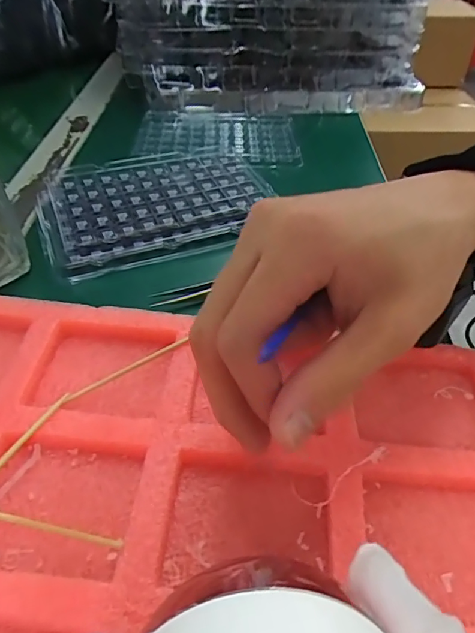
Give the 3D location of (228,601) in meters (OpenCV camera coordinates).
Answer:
(-0.002, 0.069, 0.112)

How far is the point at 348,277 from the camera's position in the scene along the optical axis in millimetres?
160

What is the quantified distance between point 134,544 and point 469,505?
0.141 meters

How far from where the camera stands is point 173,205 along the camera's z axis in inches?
14.52

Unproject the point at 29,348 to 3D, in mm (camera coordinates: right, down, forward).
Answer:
(-107, 17, 240)

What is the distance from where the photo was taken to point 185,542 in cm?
18.7

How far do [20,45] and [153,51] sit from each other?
238 millimetres

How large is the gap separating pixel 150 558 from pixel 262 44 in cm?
51.6

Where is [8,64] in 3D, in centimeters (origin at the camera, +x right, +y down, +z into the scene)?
(-30.5, -33.6, 62.1)

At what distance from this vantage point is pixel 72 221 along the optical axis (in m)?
0.353

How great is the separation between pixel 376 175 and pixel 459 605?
15.39 inches

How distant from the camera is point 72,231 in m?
0.348

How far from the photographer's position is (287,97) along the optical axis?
0.544 m

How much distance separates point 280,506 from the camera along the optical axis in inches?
7.77

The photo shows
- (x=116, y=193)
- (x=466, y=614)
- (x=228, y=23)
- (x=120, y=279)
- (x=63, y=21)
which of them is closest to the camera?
(x=466, y=614)

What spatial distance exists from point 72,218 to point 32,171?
12.9cm

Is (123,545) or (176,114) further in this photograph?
(176,114)

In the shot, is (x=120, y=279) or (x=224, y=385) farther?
(x=120, y=279)

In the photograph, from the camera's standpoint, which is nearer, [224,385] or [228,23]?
[224,385]

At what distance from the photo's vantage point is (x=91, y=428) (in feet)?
0.688

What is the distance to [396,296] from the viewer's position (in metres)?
0.166

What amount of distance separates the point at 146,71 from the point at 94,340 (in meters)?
0.396

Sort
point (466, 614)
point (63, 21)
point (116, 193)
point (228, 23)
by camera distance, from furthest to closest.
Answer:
point (63, 21) → point (228, 23) → point (116, 193) → point (466, 614)
